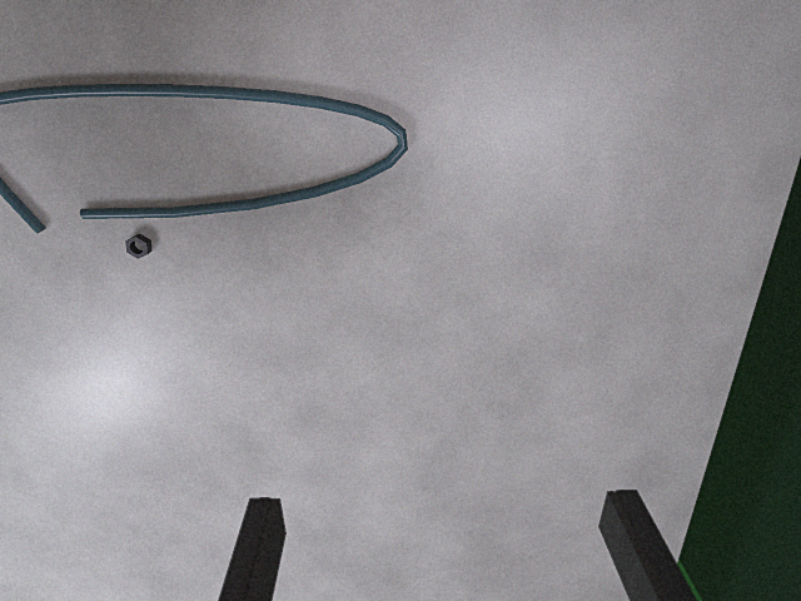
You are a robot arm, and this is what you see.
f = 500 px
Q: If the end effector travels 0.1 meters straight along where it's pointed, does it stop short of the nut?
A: yes
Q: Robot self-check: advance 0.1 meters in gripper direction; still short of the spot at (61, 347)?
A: yes
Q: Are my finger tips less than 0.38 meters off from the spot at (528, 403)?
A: yes
